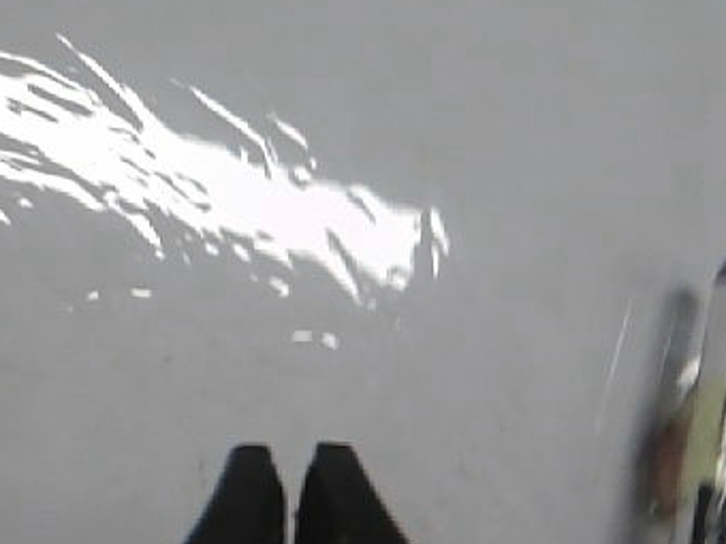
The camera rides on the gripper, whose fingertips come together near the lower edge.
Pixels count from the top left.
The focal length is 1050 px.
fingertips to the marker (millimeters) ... 240
